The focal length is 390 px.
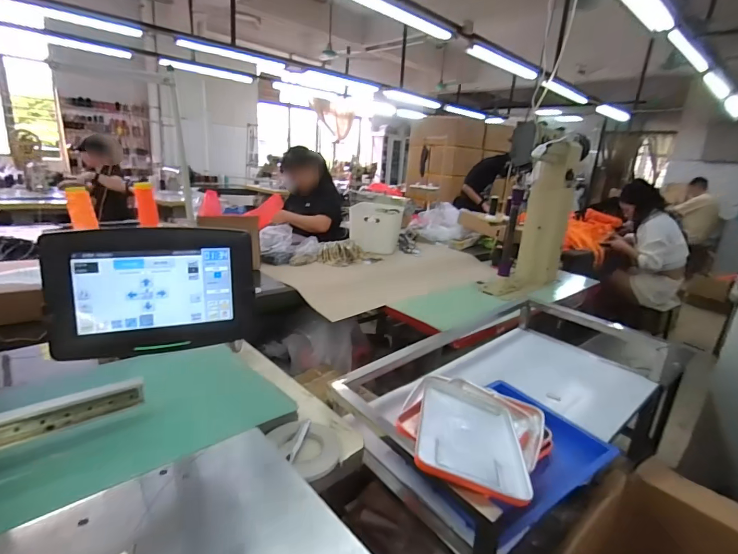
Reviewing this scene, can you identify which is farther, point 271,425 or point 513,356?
point 513,356

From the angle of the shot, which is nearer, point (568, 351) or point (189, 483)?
point (189, 483)

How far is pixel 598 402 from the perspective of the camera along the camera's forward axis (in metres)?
1.092

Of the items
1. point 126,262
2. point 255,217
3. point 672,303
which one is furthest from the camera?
point 672,303

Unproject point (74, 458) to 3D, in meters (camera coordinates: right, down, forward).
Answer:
(-0.445, 0.273, 0.594)

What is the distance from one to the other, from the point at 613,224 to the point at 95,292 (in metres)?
2.756

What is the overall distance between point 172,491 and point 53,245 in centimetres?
29.8

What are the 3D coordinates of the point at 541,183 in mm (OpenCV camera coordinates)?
(698, -379, 1594)

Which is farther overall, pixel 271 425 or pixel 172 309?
pixel 271 425

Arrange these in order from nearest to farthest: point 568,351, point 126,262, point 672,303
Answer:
point 126,262
point 568,351
point 672,303

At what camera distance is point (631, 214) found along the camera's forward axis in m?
2.398

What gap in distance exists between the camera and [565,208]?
1584 millimetres

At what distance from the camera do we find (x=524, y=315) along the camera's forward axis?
1252 millimetres

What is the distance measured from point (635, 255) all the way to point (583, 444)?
1.716m

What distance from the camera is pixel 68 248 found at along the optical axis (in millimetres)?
394

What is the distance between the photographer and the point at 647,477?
105.2 centimetres

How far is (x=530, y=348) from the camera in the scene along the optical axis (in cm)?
123.4

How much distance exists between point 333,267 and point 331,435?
96.9 centimetres

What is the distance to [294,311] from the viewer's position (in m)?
1.347

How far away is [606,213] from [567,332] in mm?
1685

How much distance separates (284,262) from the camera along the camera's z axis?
159.4 cm

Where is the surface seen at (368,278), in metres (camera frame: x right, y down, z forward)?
(-0.003, 0.005, 1.653)

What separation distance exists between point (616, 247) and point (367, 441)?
6.496 feet
